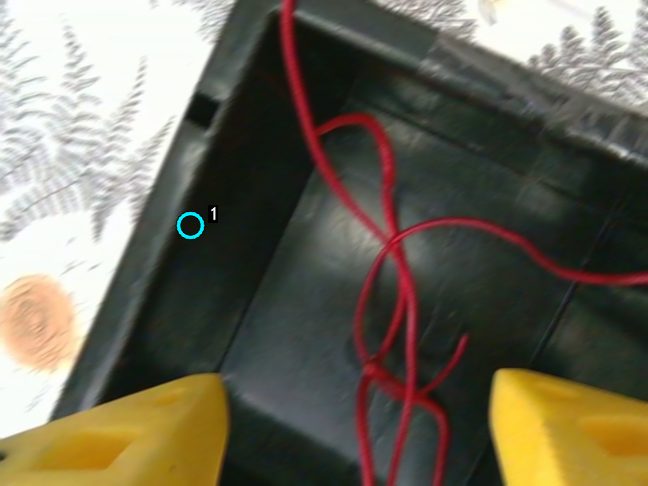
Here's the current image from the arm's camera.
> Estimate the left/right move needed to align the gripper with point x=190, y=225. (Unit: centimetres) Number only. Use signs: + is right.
-3.8
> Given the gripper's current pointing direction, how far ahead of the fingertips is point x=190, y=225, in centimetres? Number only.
2.9
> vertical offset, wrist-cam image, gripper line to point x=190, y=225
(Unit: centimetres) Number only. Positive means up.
+2.2
